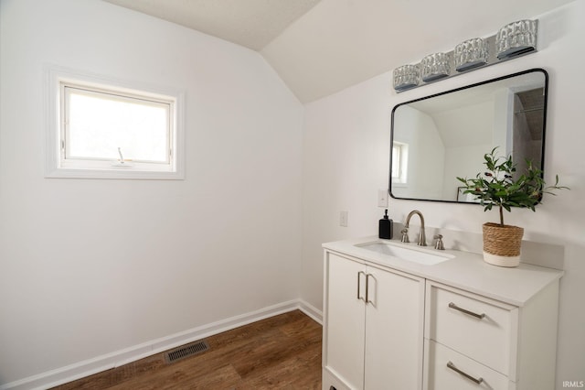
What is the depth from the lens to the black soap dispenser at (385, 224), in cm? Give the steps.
Edge pixels: (386, 209), (385, 239)
Real size parallel to the image plane: about 20.7 cm
Size in the image = sqrt((386 - 385)^2 + (239 - 209)^2) = 30 px
Focal length: about 260 px
Depth = focal length * real size / size in the image = 260 * 20.7 / 30 = 179.4 cm
